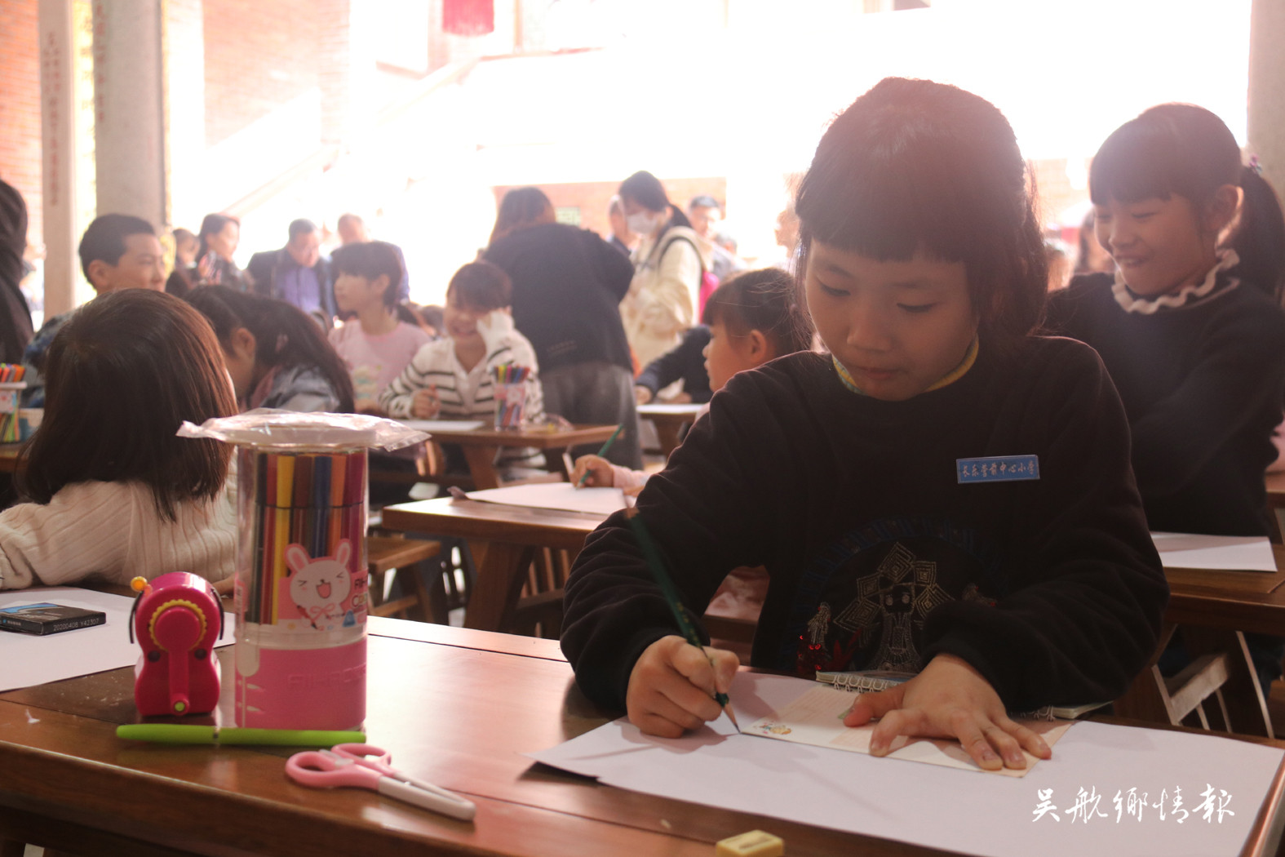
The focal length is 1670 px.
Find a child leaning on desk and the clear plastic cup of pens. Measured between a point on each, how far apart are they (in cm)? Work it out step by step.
Child leaning on desk: pixel (896, 469), depth ≈ 142.0 cm
Clear plastic cup of pens: pixel (302, 564), depth ≈ 110.9 cm
Gap across the image ≈ 44.5 cm
Depth gap = 142.0 − 110.9 = 31.1 cm
Distance = √(gap across the image² + depth gap²) = √(44.5² + 31.1²) = 54.3 cm
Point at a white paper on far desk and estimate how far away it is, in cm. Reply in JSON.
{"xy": [556, 498], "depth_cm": 240.5}
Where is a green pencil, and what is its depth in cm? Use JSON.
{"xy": [232, 734], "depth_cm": 112.5}
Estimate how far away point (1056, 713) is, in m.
1.216
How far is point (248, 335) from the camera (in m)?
3.190
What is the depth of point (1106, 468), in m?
1.340
